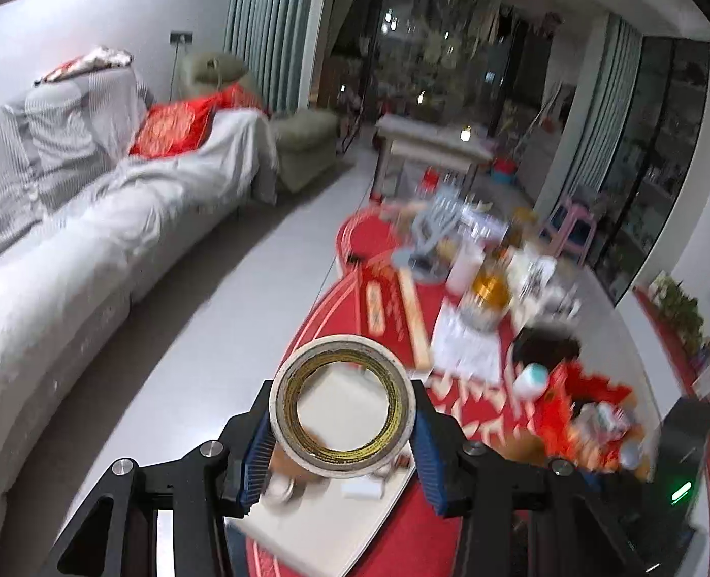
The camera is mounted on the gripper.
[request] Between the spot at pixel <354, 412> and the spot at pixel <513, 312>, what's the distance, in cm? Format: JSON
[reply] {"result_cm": 45.1}
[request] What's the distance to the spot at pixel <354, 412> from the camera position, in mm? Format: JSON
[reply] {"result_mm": 443}
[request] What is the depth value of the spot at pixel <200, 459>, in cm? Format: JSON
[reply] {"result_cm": 6.6}
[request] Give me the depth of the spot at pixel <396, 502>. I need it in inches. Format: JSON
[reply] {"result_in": 13.6}
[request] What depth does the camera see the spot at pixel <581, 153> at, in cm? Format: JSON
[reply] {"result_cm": 192.1}
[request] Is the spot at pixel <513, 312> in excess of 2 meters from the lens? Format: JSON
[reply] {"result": false}
